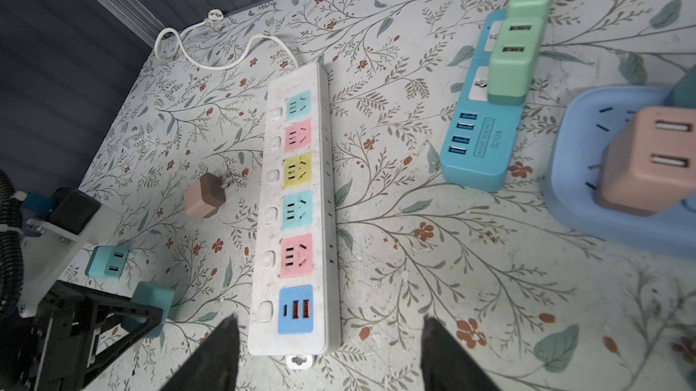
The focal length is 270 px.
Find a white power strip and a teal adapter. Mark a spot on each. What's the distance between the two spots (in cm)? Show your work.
White power strip: at (294, 315), depth: about 22.8 cm
Teal adapter: at (109, 257), depth: about 38.8 cm
Difference across the image: about 28.1 cm
Depth difference = 38.8 - 22.8 = 16.0 cm
Distance = sqrt(difference across the image^2 + depth difference^2) = sqrt(28.1^2 + 16.0^2) = 32.3 cm
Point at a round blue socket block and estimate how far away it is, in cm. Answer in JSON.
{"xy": [152, 294], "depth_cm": 29.1}
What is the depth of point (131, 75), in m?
0.696
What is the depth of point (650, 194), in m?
0.137
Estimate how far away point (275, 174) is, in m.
0.298
